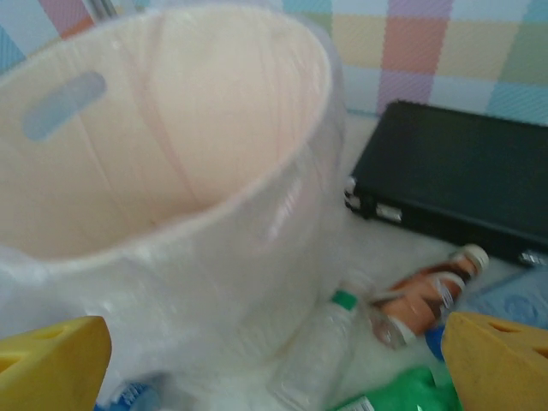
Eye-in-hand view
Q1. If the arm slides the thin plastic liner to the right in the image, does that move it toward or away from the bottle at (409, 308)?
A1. toward

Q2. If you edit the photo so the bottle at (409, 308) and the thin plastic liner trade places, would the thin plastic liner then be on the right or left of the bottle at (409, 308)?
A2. right

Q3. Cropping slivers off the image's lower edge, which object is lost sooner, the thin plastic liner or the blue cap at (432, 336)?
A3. the blue cap

